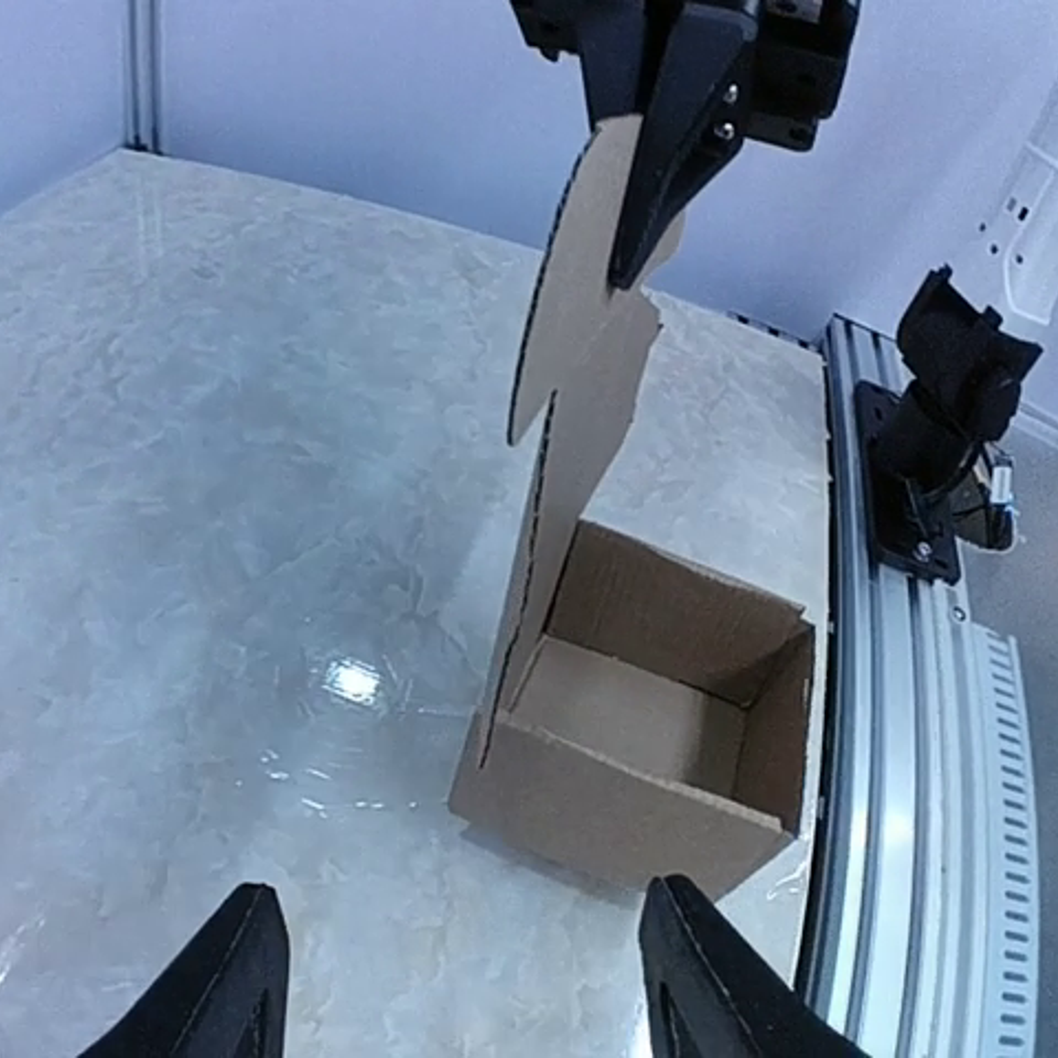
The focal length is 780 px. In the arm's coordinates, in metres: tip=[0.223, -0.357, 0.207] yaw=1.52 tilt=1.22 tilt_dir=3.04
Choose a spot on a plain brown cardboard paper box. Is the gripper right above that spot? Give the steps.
Plain brown cardboard paper box: at (638, 739)
Spot straight below the gripper: (390, 1049)
Error right in the picture ≈ 0.102 m
Error up in the picture ≈ 0.127 m
Picture right, in the arm's axes = (cos(yaw), sin(yaw)) = (cos(1.52), sin(1.52)) = (0.051, 0.999)
Picture up, in the arm's axes = (-sin(yaw), cos(yaw)) = (-0.999, 0.051)
Move = error right × picture right + error up × picture up = 0.102 × (0.051, 0.999) + 0.127 × (-0.999, 0.051) = (-0.122, 0.108) m
Target = tip + move = (0.223, -0.357) + (-0.122, 0.108) = (0.101, -0.249) m
Distance to move = √((-0.122)² + 0.108²) = 0.163 m
Lined up (within 0.02 m)? 0.163 ≥ 0.02, so no
